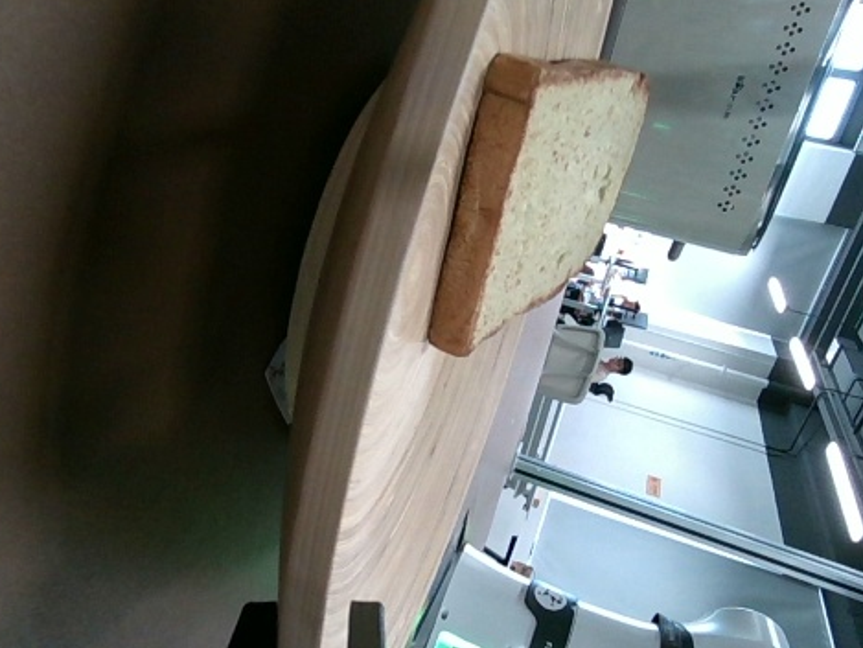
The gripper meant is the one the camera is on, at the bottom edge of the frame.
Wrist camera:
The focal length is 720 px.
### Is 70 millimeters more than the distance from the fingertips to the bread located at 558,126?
No.

